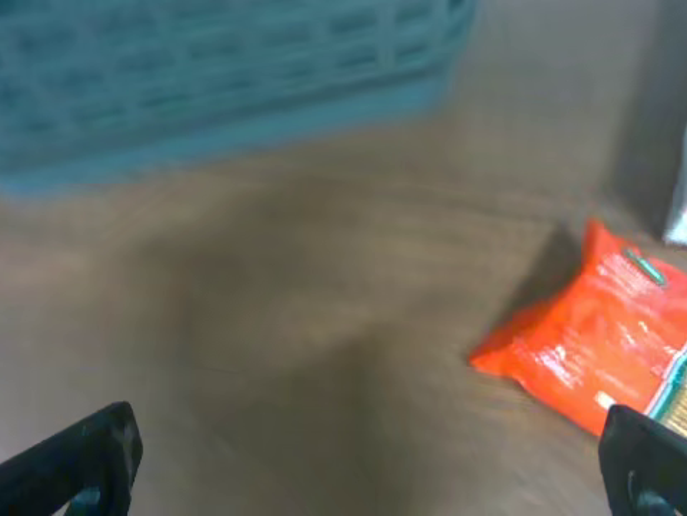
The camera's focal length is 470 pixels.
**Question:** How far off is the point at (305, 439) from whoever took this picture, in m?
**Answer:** 0.199 metres

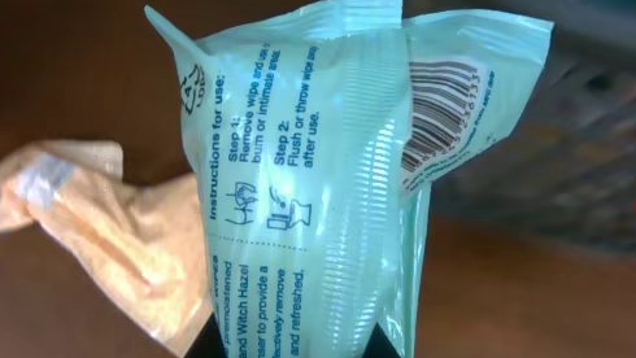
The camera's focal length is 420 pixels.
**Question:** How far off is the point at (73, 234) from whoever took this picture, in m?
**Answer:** 0.316 metres

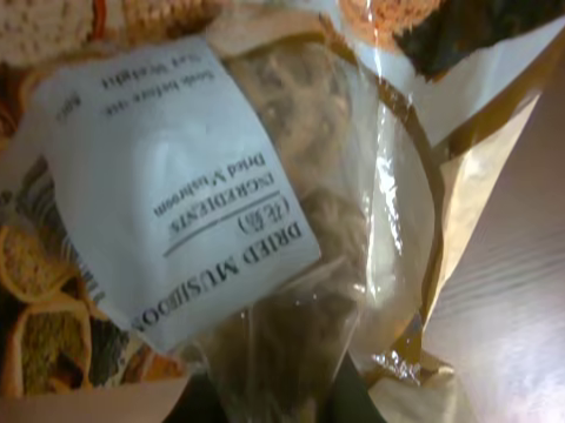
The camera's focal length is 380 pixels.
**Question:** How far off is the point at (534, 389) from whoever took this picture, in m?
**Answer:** 0.242 metres

